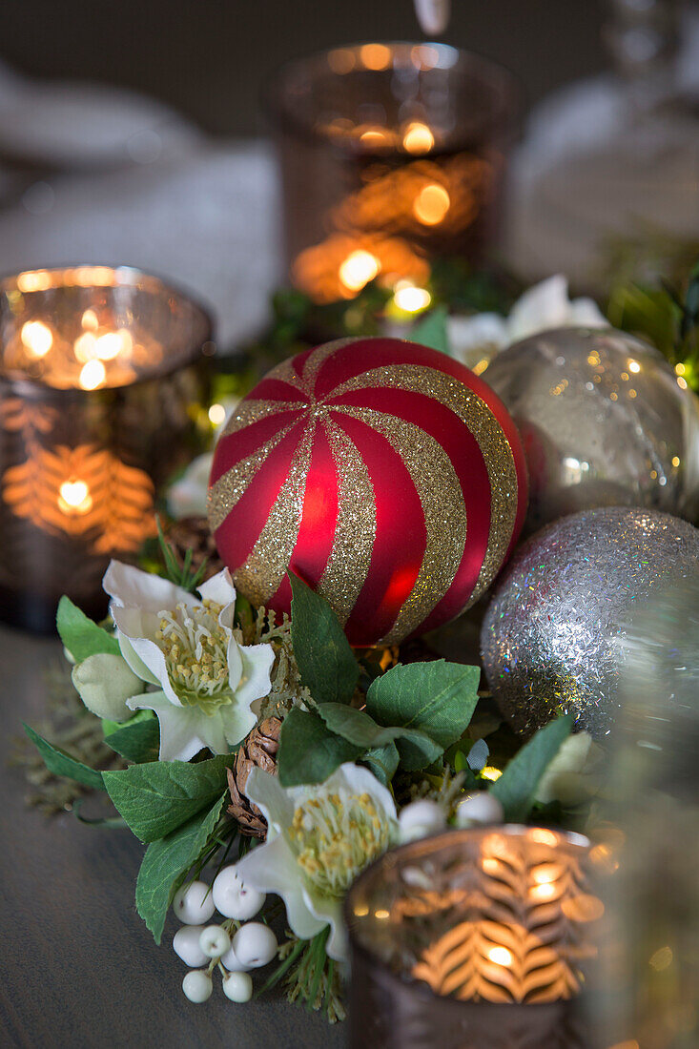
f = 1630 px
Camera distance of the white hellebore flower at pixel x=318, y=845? 355 mm
